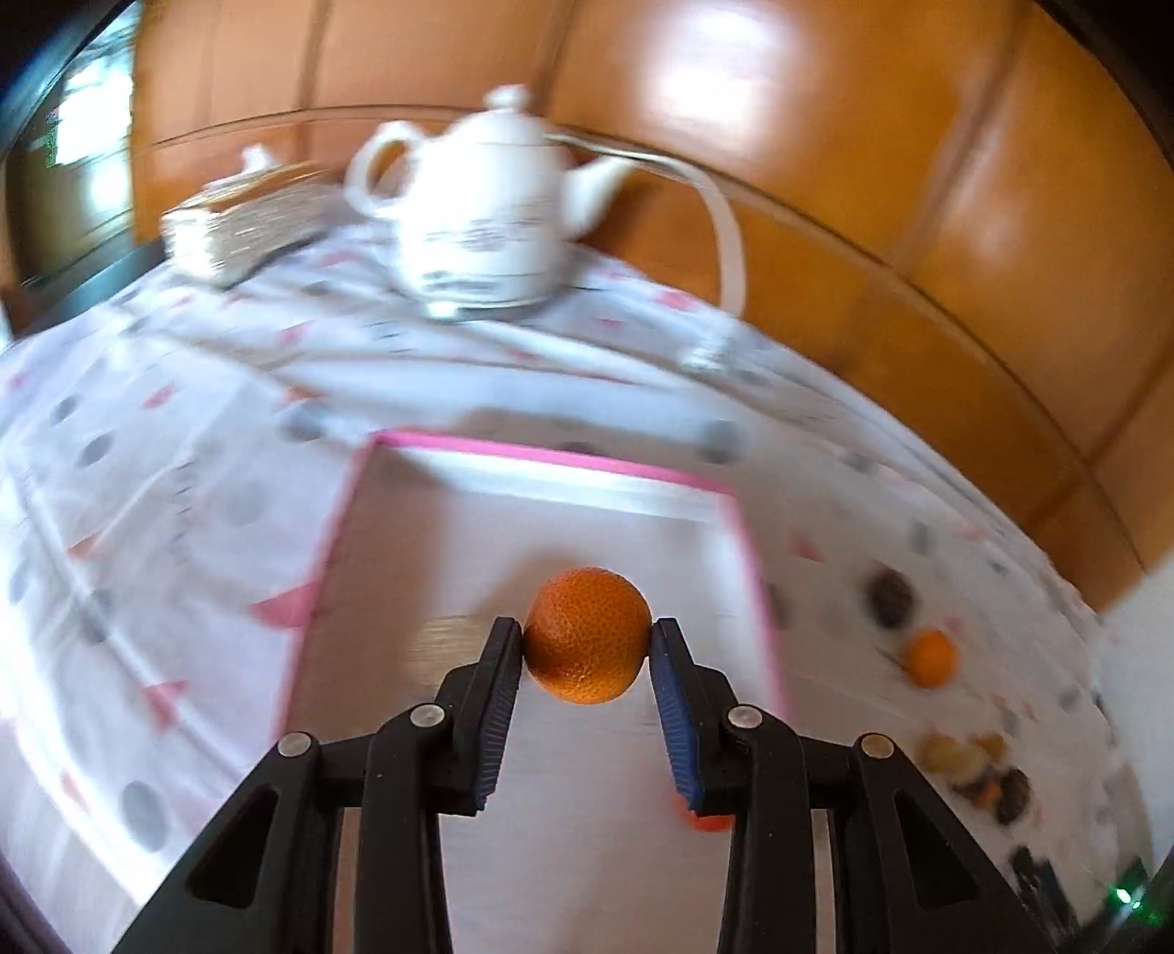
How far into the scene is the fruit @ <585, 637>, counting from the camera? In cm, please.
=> Looks like 10.5 centimeters.
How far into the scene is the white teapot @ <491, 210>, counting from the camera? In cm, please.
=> Looks like 26.0 centimeters.
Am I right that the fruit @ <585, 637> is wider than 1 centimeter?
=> yes
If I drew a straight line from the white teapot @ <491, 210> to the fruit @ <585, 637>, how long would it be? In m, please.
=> My estimate is 0.294 meters.
